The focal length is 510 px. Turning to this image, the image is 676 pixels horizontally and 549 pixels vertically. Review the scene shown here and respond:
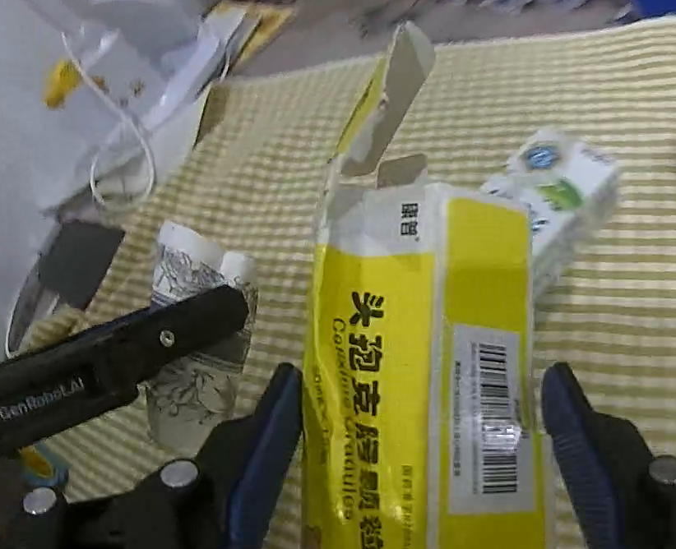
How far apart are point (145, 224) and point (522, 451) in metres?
0.384

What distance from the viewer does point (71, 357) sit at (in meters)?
0.122

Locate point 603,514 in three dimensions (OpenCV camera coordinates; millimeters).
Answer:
(42, 41, 69)

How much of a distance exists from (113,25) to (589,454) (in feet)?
1.760

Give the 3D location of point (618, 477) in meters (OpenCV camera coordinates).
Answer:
(0.046, 0.036, 0.072)

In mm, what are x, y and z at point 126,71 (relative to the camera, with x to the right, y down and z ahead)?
(-212, -189, 433)

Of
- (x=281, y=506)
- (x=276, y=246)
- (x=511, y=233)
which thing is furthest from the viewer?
(x=276, y=246)

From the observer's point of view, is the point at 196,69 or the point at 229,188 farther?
the point at 196,69

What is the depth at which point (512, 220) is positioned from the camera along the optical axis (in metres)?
0.125

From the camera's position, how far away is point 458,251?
11.7cm

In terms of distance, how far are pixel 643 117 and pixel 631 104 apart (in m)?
0.014

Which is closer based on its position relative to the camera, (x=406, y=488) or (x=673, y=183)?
(x=406, y=488)

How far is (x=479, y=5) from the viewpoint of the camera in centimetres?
39.8

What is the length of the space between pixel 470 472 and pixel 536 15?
387mm

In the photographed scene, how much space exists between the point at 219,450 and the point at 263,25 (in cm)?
57.2

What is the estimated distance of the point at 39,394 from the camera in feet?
0.378

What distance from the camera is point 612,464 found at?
2.96 inches

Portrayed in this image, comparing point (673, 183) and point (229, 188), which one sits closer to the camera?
point (673, 183)

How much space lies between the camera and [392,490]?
0.102 m

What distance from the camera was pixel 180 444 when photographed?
176mm

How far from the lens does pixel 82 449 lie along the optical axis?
0.342 m

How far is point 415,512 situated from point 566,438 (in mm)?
36

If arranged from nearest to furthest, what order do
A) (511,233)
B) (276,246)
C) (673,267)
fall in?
(511,233), (673,267), (276,246)
